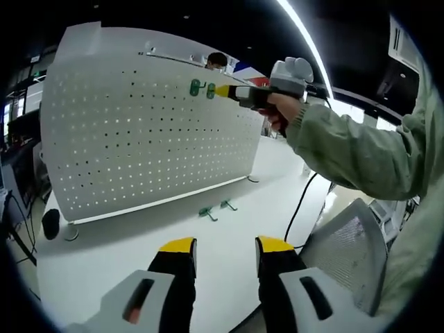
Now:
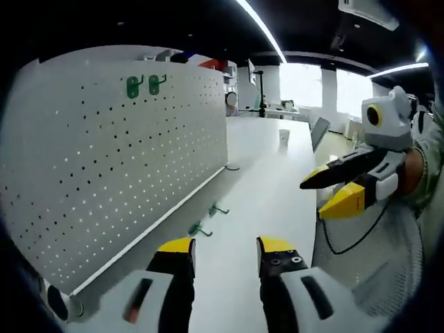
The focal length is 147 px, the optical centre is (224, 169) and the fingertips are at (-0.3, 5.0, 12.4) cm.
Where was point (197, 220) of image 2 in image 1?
[209, 206]
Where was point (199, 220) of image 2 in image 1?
[210, 207]
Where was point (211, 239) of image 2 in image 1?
[215, 224]
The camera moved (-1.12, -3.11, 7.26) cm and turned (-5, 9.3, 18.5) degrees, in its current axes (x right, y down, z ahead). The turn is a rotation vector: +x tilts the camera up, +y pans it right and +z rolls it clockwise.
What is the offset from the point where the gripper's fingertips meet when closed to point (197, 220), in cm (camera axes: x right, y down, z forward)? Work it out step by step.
Match in image 1: (209, 206)
Lens distortion: small
With the camera's turn undone = (209, 206) rotated by (5, -9.3, -18.5) degrees = (196, 200)
Shift in y = 200 - 220 = -20 px
Pixels from centre = 200 - 169 = 31 px
Depth = (focal length * move down - pixels from centre * move ahead) / shift = (147 * (-3.11) - 31 * 7.26) / (-20) = (-457.17 - 225.06) / (-20) = -682.23 / (-20) = 34.1 cm
Right of the camera ≈ -6.6 cm
Down from the camera ≈ 12.4 cm
Offset = (right, down, depth) - fingertips = (-6.6, 12.4, 34.1) - (-0.3, 5.0, 12.4) = (-6.3, 7.4, 21.7) cm
Is that point where the fingertips would close? no
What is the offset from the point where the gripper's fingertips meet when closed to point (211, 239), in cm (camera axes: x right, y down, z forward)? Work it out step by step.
Match in image 1: (215, 224)
Lens distortion: too large to triangulate
Estimated depth ≈ 28.5 cm
Right of the camera ≈ -2.8 cm
Down from the camera ≈ 14.8 cm
Offset = (right, down, depth) - fingertips = (-2.8, 14.8, 28.5) - (-0.3, 5.0, 12.4) = (-2.5, 9.8, 16.1) cm
Is that point where the fingertips would close? no
